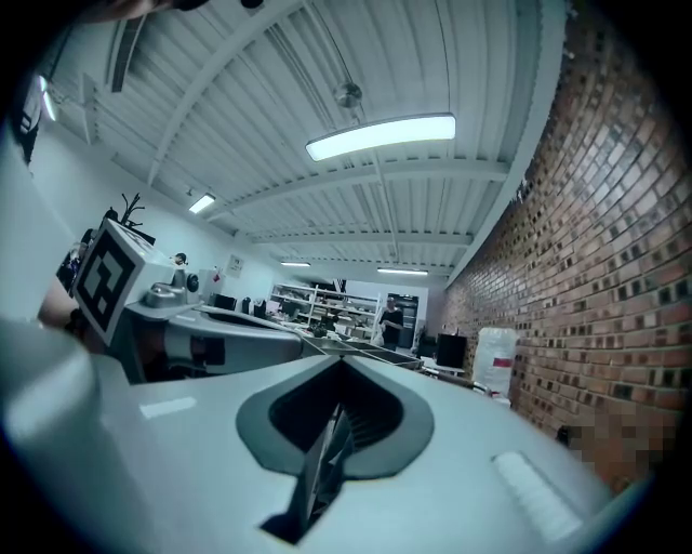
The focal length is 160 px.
**Question:** I need the actual distance from pixel (228, 342) to pixel (257, 365), not the on-screen one. I need it in mm.
**Answer:** 27 mm

**Question:** What's the depth of pixel (228, 342) in this frame, in mm?
**Answer:** 96 mm

**Question:** distance from camera to pixel (262, 356), in mm?
**Answer:** 105 mm

**Question:** What's the distance to pixel (257, 365) from the camera position, in mm?
**Answer:** 103 mm

